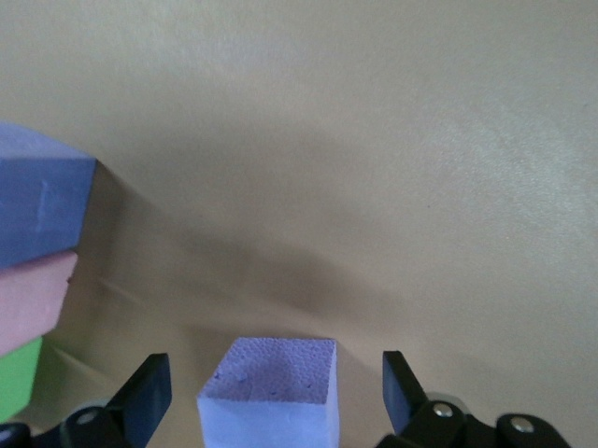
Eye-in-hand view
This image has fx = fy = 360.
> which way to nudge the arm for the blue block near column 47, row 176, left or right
left
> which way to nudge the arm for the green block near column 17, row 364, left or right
left
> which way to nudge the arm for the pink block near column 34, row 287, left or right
left
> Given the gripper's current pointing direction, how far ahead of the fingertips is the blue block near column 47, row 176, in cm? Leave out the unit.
3.4
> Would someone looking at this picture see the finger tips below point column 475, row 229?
yes
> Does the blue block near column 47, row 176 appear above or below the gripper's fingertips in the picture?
above
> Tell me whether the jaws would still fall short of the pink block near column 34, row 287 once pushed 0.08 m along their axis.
no
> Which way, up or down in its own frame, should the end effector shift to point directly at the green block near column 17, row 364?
down
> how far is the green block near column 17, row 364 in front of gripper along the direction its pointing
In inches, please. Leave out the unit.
2.8
